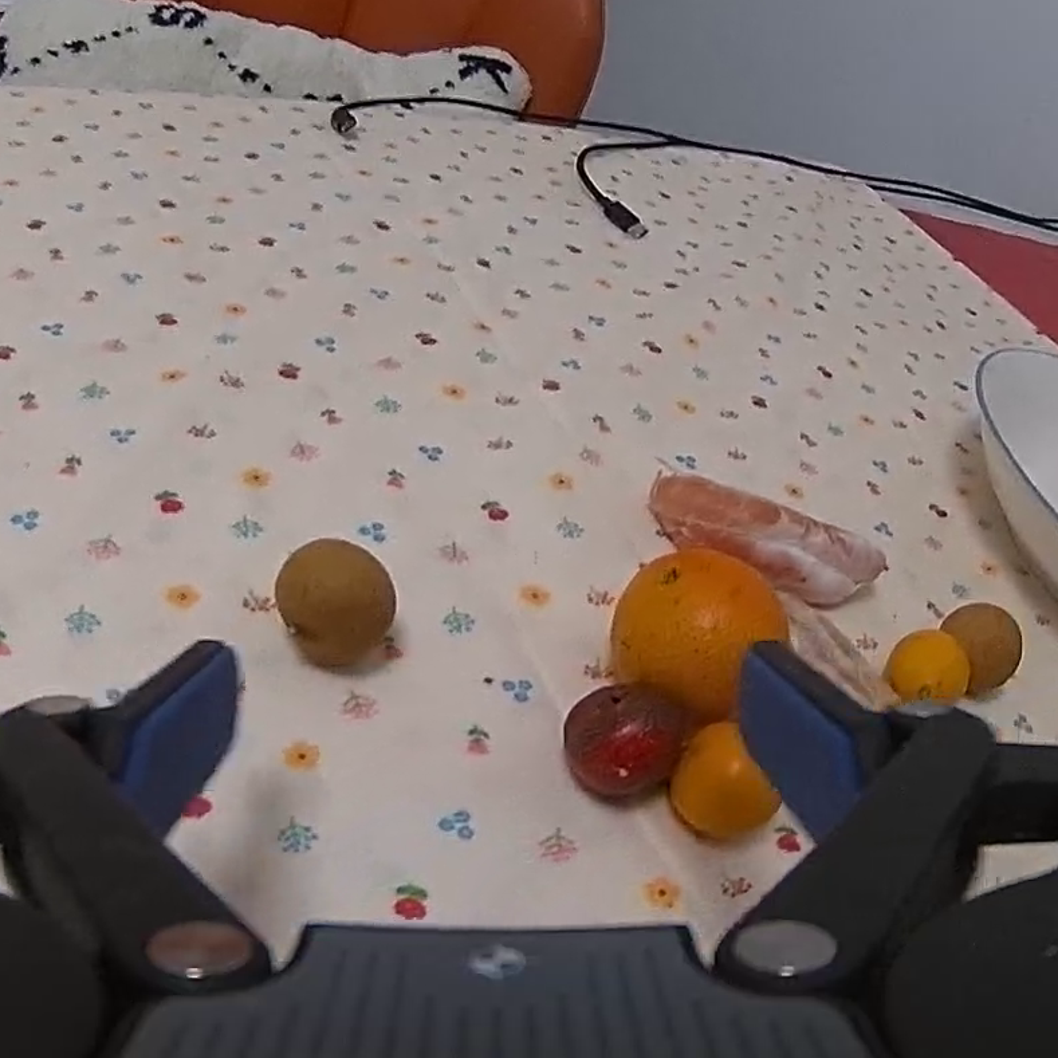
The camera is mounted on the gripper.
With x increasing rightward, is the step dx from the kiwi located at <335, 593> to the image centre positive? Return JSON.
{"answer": "yes"}
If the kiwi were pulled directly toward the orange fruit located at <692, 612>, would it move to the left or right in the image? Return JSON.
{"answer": "right"}
